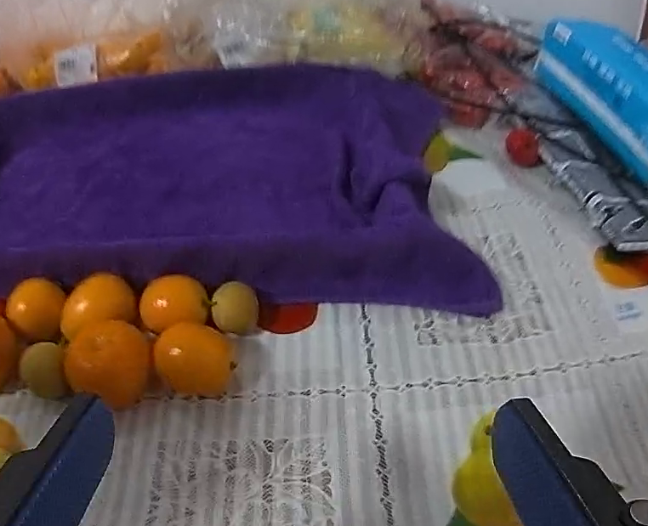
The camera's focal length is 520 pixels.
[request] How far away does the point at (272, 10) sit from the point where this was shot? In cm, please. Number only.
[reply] 37
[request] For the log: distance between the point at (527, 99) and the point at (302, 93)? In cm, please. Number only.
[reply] 18
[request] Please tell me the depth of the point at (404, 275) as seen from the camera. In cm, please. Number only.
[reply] 26
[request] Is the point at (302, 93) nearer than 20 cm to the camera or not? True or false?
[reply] false
